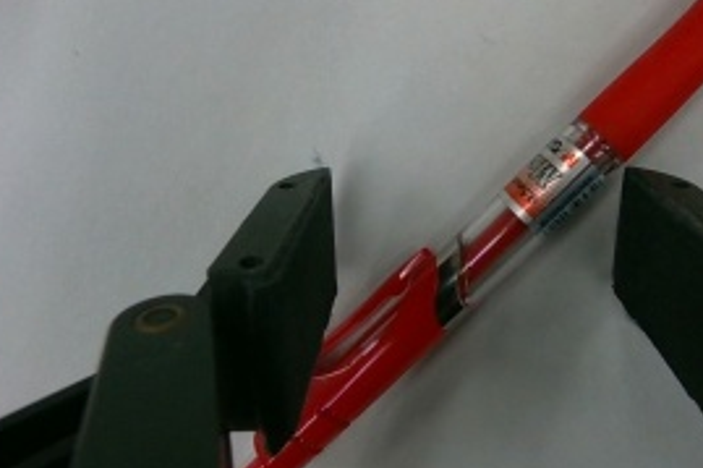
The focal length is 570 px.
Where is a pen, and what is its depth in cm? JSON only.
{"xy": [395, 328], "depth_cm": 10.5}
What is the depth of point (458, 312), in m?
0.107
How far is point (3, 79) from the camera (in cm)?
12.0
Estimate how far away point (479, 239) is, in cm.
10.4
